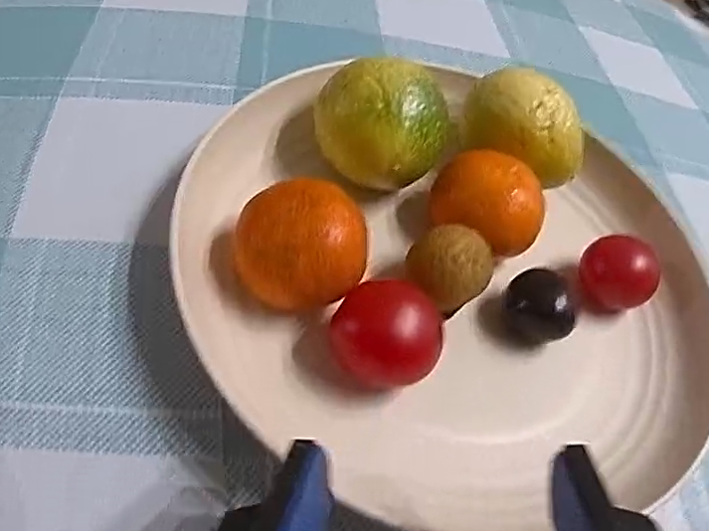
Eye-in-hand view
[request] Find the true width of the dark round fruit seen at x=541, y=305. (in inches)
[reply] To grasp the dark round fruit seen at x=541, y=305, the gripper must open about 1.1 in.
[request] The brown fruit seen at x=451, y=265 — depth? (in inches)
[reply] The range from the camera to the brown fruit seen at x=451, y=265 is 7.9 in.
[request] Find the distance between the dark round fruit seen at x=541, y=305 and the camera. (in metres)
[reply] The dark round fruit seen at x=541, y=305 lies at roughly 0.214 m from the camera.
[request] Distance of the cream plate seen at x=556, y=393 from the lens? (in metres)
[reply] The range from the camera to the cream plate seen at x=556, y=393 is 0.219 m.
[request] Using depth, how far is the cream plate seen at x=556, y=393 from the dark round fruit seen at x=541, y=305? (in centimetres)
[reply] From the cream plate seen at x=556, y=393 to the dark round fruit seen at x=541, y=305 it is 3.3 cm.
